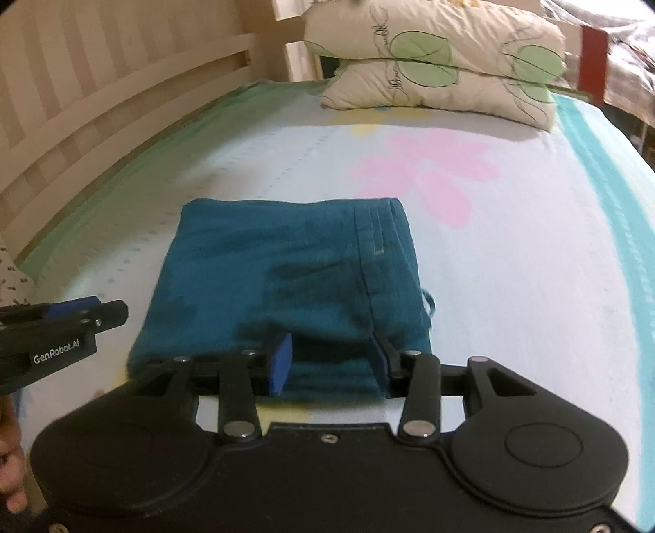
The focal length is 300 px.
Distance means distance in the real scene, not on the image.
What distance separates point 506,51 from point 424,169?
1.150 feet

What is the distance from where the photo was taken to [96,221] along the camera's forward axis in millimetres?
563

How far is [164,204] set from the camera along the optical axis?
532 mm

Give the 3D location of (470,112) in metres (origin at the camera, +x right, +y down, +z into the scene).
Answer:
(0.312, -0.375, 0.581)

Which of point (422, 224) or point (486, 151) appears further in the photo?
point (486, 151)

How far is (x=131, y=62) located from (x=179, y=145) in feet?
1.177

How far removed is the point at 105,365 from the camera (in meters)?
0.266

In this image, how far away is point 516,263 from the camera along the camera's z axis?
283mm

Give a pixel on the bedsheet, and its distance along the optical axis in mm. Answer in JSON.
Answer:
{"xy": [512, 267], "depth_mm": 282}

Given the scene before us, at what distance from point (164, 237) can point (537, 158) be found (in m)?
0.649

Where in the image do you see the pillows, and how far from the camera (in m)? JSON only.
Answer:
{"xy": [434, 70], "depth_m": 0.531}

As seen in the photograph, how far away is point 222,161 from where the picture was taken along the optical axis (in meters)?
0.610

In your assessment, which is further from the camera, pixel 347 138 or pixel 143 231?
pixel 347 138

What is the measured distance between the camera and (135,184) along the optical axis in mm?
649

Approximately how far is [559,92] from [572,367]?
1.018 m

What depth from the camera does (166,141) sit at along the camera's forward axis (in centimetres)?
80.9

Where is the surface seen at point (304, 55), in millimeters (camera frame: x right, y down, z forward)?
(-123, -943, 1066)

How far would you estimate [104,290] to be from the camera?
0.389 meters

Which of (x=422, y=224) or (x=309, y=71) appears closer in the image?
(x=422, y=224)
